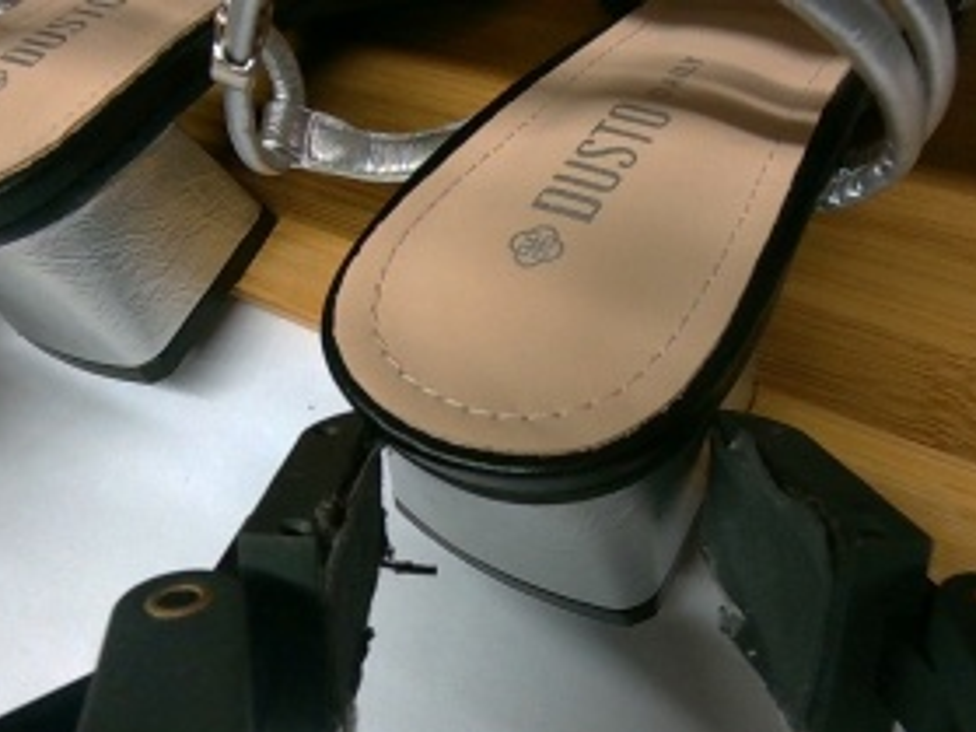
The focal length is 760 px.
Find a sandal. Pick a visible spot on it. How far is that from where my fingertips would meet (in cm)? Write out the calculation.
Where the fingertips would meet: pixel (538, 464), depth ≈ 11.2 cm
Sandal: pixel (554, 292), depth ≈ 9.7 cm
Forward = object depth - fingertip depth = 9.7 - 11.2 = -1.5 cm
Right of the fingertips ≈ 0.1 cm
Down from the fingertips ≈ -2.3 cm
Total distance = √(forward² + right² + down²) = √((-1.5)² + 0.1² + (-2.3)²) = 2.7 cm
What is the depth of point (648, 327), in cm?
9.2
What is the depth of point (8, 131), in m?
0.129
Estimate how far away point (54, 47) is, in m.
0.139
